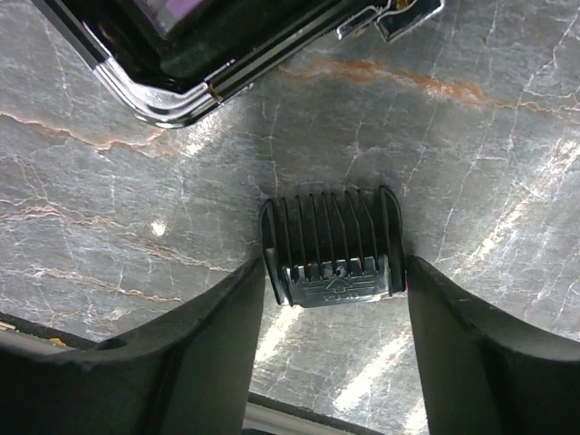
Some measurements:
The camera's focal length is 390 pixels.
I'm wondering whether the black comb attachment located at (333, 251) is less wide than 7 centimeters. (yes/no)
yes

Estimate depth: the black comb attachment located at (333, 251). Report lengths in cm. Digits only.
13

